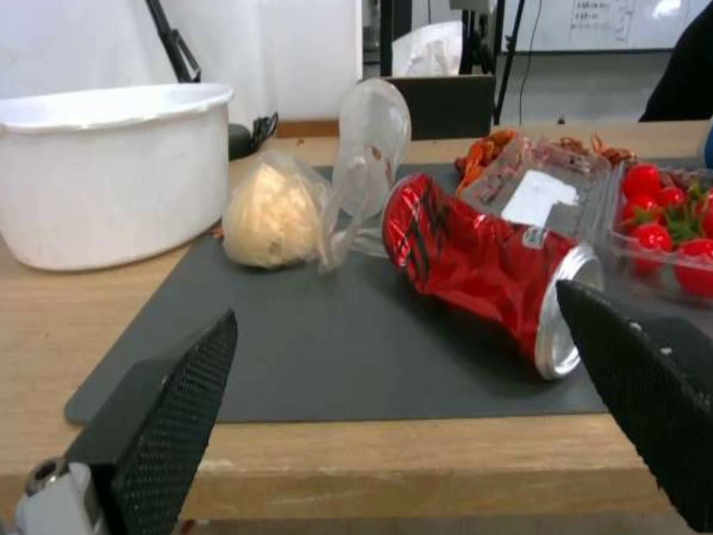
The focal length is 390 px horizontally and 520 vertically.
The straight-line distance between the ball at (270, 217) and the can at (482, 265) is 6 inches.
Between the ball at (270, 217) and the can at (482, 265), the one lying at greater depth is the ball.
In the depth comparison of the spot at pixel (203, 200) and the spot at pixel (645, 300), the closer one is the spot at pixel (645, 300).
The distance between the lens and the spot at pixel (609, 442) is 7 inches.
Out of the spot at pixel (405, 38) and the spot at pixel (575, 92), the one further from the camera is the spot at pixel (575, 92).
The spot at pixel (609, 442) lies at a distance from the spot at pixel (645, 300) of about 5 inches.
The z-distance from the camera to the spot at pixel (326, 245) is 12 inches.
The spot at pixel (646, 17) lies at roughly 93 inches from the camera.
